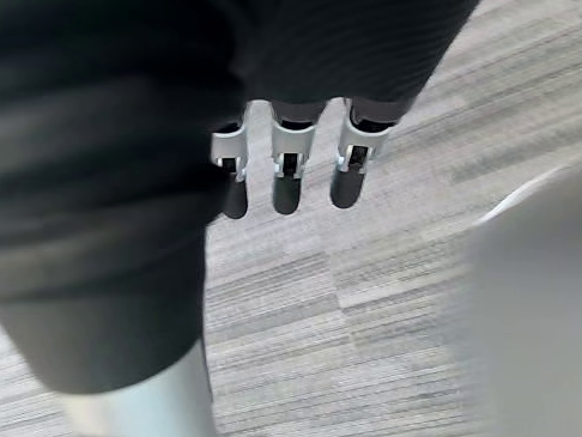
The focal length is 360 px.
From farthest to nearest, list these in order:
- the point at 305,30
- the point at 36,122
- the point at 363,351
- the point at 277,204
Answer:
the point at 363,351 → the point at 277,204 → the point at 305,30 → the point at 36,122

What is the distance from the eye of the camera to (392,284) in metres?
0.573

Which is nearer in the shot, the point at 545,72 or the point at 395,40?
the point at 395,40

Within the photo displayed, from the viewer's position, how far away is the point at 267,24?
0.215 ft

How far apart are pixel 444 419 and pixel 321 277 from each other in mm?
267

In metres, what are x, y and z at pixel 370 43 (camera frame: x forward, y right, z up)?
(0.077, 0.016, 0.035)

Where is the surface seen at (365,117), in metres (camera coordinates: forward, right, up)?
(0.133, 0.026, 0.035)

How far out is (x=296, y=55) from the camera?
0.076m

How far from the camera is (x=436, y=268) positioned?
1.873 ft

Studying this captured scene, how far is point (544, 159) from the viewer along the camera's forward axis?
567 mm

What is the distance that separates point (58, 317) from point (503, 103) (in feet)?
2.234

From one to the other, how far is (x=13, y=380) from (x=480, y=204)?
0.975m

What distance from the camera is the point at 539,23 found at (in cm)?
60.7

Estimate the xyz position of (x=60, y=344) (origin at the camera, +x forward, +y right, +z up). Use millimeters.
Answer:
(55, -38, -21)

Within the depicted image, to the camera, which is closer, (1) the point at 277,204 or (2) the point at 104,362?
(2) the point at 104,362

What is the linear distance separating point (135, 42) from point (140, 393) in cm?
5.6

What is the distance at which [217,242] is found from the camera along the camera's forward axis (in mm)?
658

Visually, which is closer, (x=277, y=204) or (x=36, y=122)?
(x=36, y=122)

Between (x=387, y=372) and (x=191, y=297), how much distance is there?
21.42 inches

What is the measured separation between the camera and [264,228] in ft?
2.098

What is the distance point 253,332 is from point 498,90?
0.552 meters

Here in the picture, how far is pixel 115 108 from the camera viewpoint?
0.046 m

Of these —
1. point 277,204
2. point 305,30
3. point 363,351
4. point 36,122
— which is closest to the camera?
point 36,122
